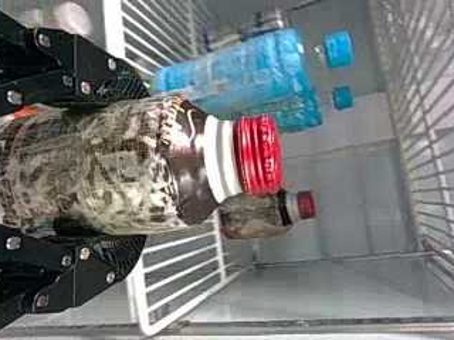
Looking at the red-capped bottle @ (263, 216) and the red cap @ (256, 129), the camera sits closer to the red cap.
